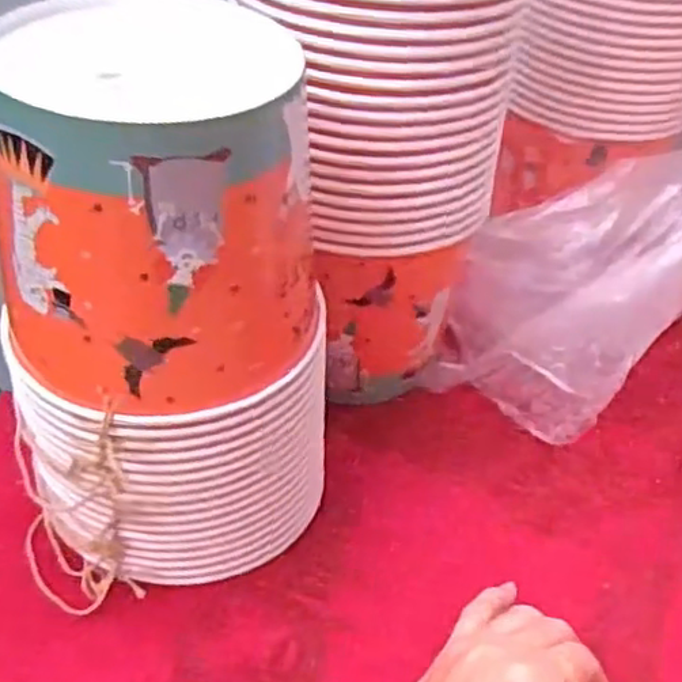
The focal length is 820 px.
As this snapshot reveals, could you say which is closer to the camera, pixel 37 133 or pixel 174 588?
pixel 37 133

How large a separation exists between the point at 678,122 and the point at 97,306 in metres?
0.501

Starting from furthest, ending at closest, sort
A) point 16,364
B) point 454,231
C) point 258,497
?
1. point 454,231
2. point 258,497
3. point 16,364

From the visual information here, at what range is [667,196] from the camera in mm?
606

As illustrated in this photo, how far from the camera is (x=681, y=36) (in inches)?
24.34

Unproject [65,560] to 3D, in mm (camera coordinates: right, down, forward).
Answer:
(-157, 126, 459)

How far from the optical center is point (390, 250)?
51.4 centimetres

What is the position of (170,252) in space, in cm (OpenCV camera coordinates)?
(-6.7, -3.4, 33.3)

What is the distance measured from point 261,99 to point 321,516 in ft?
0.849

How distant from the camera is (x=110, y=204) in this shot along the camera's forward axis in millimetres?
318

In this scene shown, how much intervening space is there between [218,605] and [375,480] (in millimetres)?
132

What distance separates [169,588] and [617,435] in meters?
0.320

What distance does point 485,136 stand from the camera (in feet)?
1.670

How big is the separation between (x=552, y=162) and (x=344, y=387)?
284 millimetres

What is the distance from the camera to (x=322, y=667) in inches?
16.19

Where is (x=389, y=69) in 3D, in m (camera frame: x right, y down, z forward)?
(0.027, -0.146, 0.469)

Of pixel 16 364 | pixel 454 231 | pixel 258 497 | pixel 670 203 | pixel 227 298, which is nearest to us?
pixel 227 298

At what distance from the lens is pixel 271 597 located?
44.6 centimetres

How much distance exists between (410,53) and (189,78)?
16.4 cm

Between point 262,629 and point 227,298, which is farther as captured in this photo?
point 262,629

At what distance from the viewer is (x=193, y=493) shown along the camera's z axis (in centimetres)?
42.5

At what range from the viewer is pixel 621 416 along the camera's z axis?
578 mm

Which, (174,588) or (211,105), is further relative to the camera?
(174,588)
